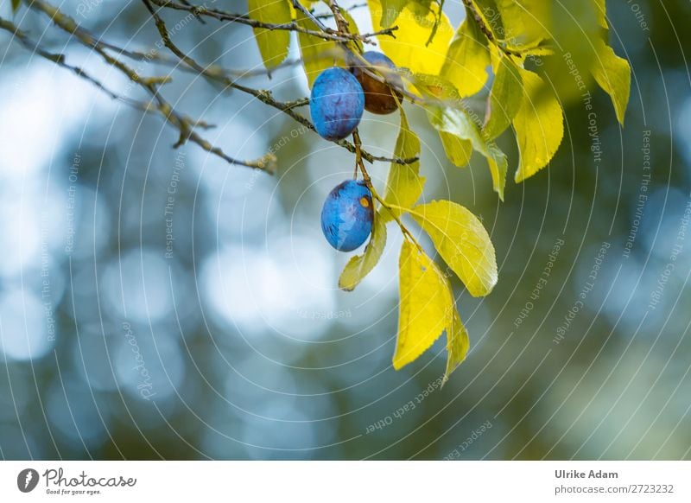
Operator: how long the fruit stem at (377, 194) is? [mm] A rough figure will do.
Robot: 67mm
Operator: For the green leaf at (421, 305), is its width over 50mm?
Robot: no
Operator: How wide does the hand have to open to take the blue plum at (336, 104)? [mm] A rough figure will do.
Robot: 26mm
